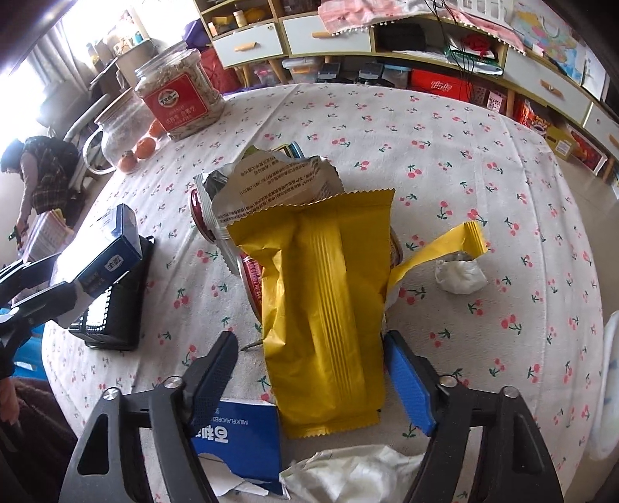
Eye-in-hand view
> I need to know which is nearer the camera, the surface at (163, 266) or the surface at (113, 271).
Options: the surface at (163, 266) | the surface at (113, 271)
the surface at (113, 271)
> how far is it the surface at (163, 266) to the surface at (238, 441)
Options: 15.9 centimeters | 10.2 centimeters
15.9 centimeters
> Does the surface at (498, 242) fall at a range of less than 11 centimeters from the camera?
Options: No | Yes
No
> Depth to the surface at (254, 189), please.
Options: 12.7 centimeters | 103.3 centimeters | 25.5 centimeters | 51.3 centimeters
12.7 centimeters
